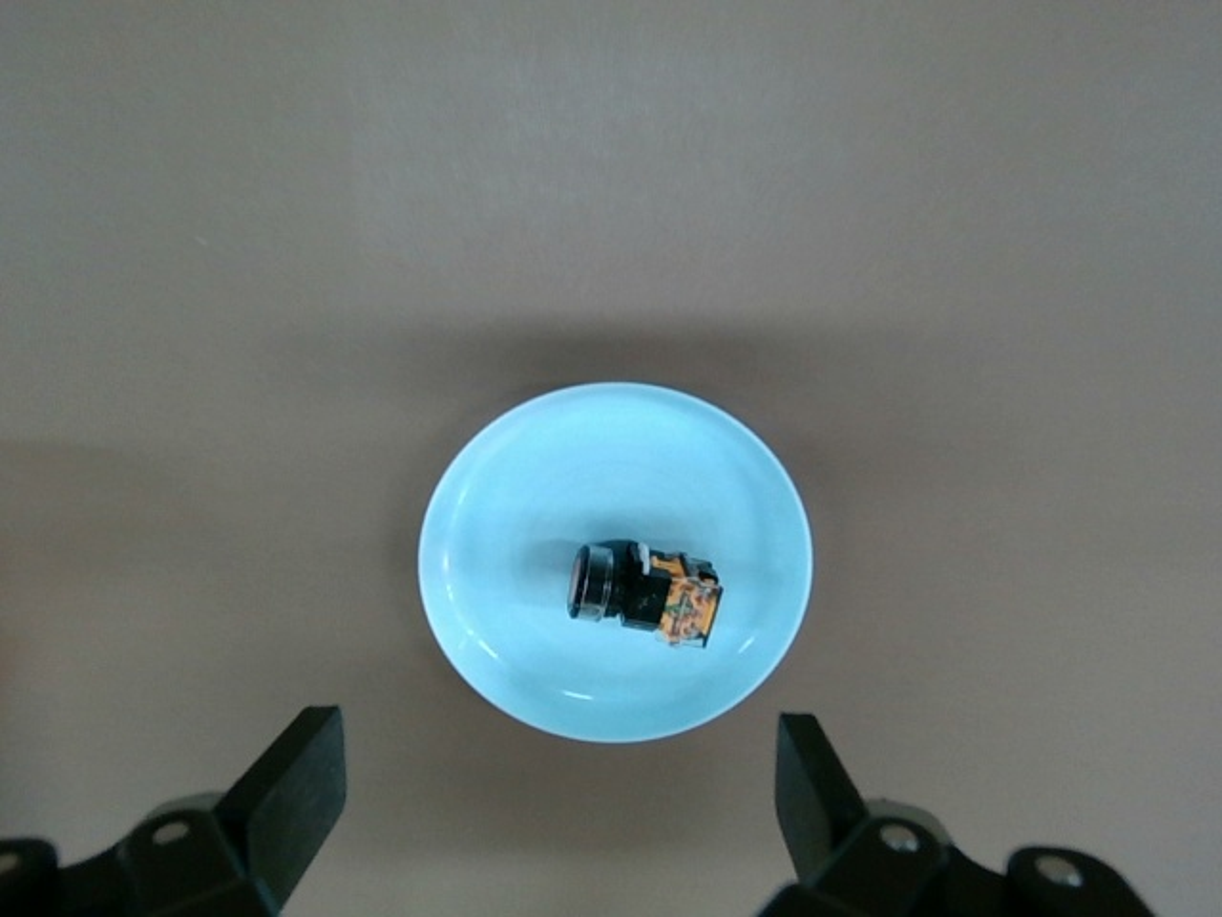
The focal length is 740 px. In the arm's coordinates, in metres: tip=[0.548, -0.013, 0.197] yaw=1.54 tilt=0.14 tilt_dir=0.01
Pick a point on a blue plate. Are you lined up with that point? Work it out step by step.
Blue plate: pixel (613, 459)
Where the gripper would land: (585, 485)
Error right in the image ≈ 0.014 m
Error up in the image ≈ 0.013 m
Image right, in the arm's axes = (cos(yaw), sin(yaw)) = (cos(1.54), sin(1.54)) = (0.031, 1.000)
Image up, in the arm's axes = (-sin(yaw), cos(yaw)) = (-1.000, 0.031)
Move = error right × image right + error up × image up = 0.014 × (0.031, 1.000) + 0.013 × (-1.000, 0.031) = (-0.013, 0.014) m
New position = tip + move = (0.548, -0.013) + (-0.013, 0.014) = (0.535, 0.001) m
Length of the move = √((-0.013)² + 0.014²) = 0.019 m
Lined up (within 0.02 m)? 0.019 < 0.02, so yes
